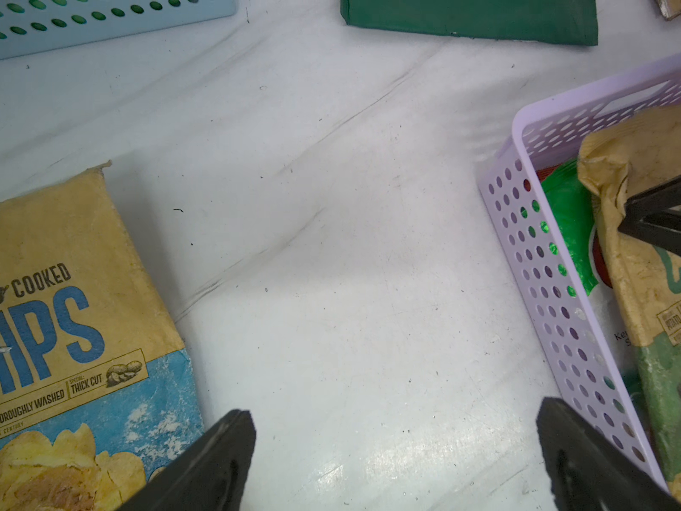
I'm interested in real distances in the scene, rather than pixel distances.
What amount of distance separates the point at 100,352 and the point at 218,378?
0.087 meters

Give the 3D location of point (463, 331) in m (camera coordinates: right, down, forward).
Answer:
(0.107, 0.062, 0.236)

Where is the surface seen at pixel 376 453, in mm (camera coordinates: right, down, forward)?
(30, 149, 227)

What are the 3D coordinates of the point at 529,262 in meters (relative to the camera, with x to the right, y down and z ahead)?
(0.148, 0.005, 0.206)

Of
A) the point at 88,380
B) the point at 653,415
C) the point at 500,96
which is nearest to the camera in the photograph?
the point at 653,415

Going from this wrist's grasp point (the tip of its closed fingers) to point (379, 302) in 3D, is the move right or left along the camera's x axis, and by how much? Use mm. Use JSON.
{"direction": "right", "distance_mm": 23}

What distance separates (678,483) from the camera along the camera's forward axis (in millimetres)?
177

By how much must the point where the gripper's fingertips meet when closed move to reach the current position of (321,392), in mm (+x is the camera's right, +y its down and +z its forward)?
(-26, 53, 140)

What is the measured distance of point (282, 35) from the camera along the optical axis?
27.1cm

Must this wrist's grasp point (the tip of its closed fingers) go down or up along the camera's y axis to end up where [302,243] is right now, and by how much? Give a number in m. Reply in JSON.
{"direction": "up", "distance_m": 0.060}

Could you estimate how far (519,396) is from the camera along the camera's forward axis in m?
0.228

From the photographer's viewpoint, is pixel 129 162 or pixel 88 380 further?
pixel 129 162

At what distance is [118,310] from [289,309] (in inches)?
4.93

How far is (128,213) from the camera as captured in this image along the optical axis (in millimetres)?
257

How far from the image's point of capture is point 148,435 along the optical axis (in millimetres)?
229

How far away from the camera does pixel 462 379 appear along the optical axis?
0.759 ft

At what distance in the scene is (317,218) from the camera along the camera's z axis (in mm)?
250

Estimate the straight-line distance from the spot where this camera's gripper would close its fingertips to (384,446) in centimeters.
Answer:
16.5

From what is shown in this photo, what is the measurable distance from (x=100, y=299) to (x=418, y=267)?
0.249 m

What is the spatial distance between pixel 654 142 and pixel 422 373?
0.785ft

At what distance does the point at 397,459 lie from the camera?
0.226 m

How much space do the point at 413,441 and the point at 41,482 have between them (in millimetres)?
271

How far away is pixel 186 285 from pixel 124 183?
0.095 metres

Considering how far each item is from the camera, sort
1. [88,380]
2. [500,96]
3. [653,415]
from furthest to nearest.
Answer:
[500,96] → [88,380] → [653,415]

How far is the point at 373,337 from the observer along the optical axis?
23.8cm

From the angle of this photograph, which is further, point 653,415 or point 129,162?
point 129,162

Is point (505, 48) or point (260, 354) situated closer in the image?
point (260, 354)
